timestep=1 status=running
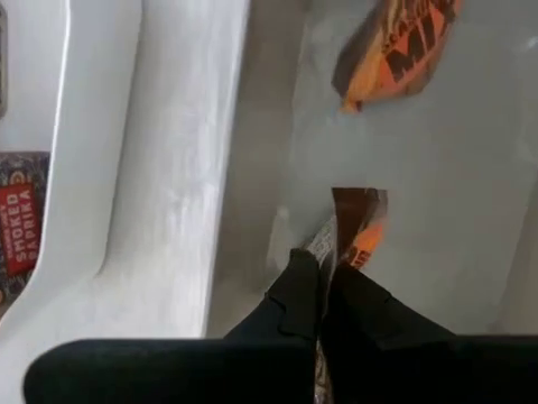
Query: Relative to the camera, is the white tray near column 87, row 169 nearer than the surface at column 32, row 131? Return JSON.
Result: {"estimate": true}
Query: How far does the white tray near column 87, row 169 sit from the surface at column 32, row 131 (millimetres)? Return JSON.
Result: {"estimate_mm": 65}
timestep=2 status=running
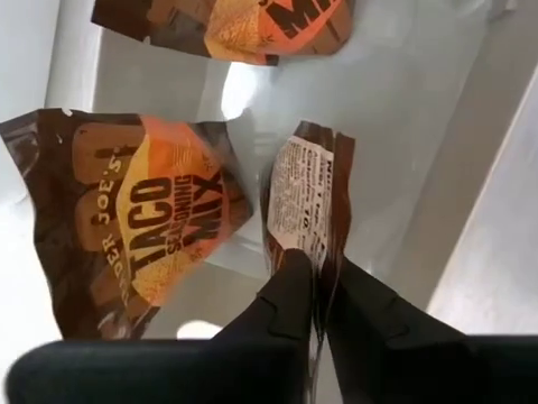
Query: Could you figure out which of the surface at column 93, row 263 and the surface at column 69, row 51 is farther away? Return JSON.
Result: {"estimate": "surface at column 69, row 51"}
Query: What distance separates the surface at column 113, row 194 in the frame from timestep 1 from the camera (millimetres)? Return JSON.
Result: {"estimate_mm": 206}
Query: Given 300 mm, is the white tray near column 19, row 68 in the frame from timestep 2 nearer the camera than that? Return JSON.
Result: {"estimate": true}
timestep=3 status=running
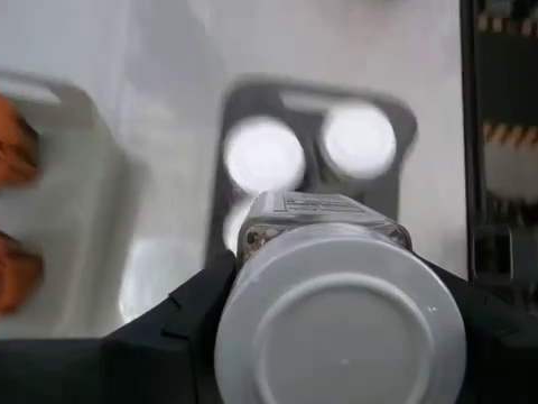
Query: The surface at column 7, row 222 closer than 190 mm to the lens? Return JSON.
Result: {"estimate": false}
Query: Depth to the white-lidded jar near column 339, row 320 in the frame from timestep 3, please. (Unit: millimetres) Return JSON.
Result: {"estimate_mm": 66}
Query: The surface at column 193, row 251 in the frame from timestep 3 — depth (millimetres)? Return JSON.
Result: {"estimate_mm": 306}
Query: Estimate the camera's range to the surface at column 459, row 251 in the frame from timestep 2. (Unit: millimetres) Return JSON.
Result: {"estimate_mm": 190}
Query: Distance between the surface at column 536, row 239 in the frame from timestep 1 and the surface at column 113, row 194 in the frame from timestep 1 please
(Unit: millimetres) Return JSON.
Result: {"estimate_mm": 218}
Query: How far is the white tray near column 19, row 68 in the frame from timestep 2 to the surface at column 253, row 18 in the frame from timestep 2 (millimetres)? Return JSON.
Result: {"estimate_mm": 133}
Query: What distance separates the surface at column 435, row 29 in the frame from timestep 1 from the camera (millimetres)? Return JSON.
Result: {"estimate_mm": 124}
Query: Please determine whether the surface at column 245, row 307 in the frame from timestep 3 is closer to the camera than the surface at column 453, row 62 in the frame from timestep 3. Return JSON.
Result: {"estimate": true}
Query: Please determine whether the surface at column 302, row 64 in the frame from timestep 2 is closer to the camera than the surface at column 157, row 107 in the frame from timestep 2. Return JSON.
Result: {"estimate": false}
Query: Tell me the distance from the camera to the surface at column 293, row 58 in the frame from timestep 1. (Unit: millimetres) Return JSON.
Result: {"estimate_mm": 181}
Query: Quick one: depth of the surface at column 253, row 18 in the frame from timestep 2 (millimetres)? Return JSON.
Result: {"estimate_mm": 121}
